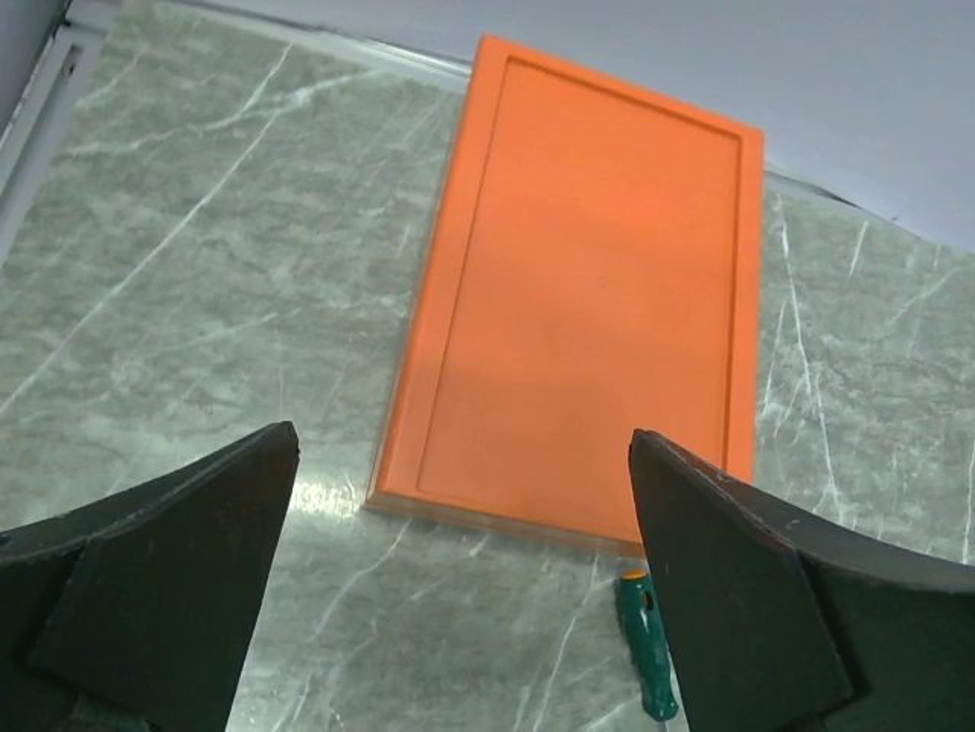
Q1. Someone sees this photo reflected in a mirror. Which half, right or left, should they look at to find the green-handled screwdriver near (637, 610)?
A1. left

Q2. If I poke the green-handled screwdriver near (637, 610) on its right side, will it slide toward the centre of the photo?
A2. yes

